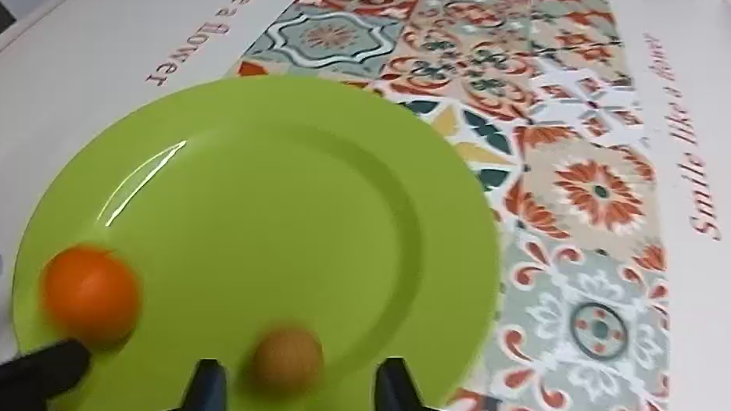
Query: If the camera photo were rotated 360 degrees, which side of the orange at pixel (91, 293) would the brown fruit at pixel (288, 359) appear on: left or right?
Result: right
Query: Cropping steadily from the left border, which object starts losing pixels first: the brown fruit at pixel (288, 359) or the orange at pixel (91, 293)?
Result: the orange
